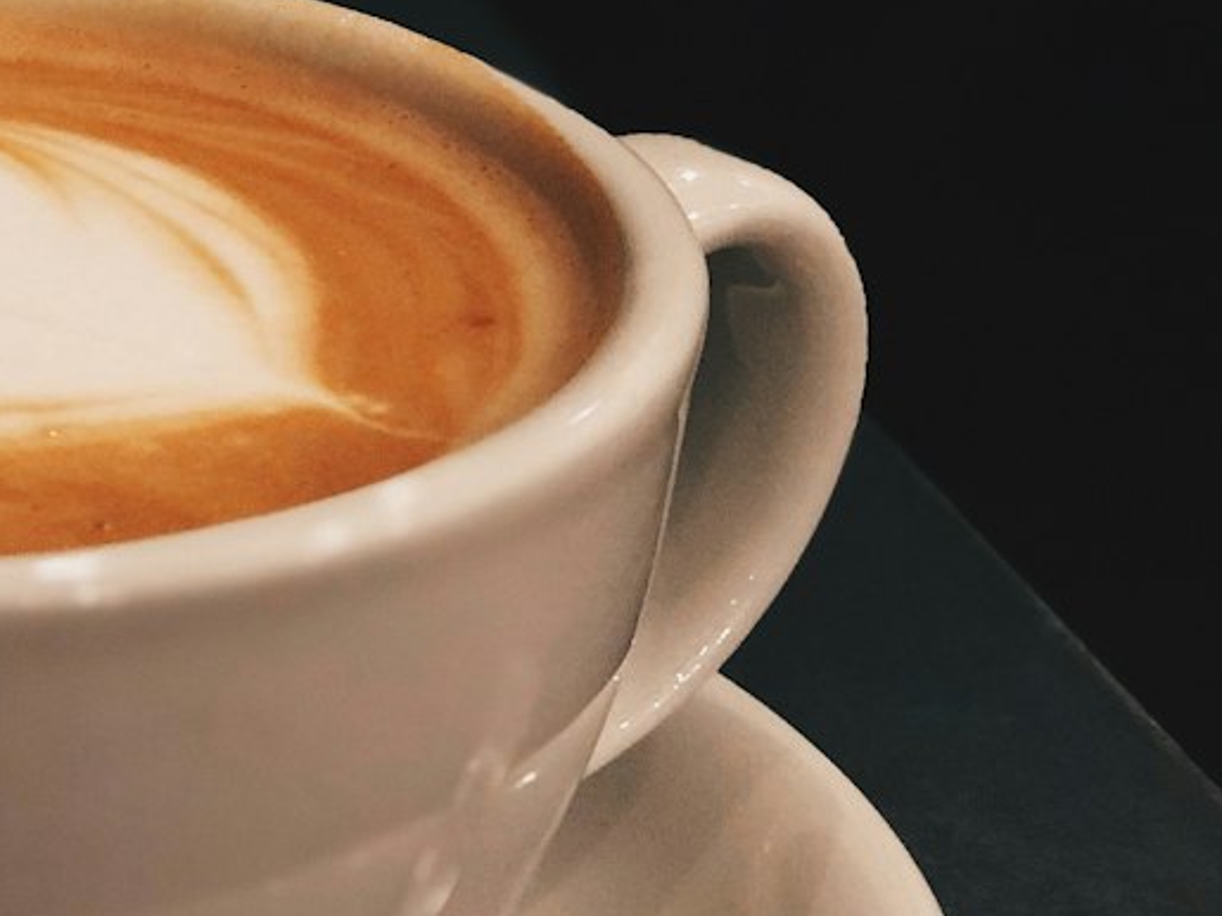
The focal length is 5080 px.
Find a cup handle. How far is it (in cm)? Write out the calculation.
Pixel: (746, 421)
Edges: (651, 732), (784, 181)
Size in pixels = √((784 − 651)² + (732 − 181)²) = 567 px
Physical size ≈ 3.9 cm
Depth = focal length × physical size ÷ size in pixels = 5080 × 3.9 ÷ 567 = 34.9 cm
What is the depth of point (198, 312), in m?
0.33
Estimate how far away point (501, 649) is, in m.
0.30
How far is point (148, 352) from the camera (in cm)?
32.5
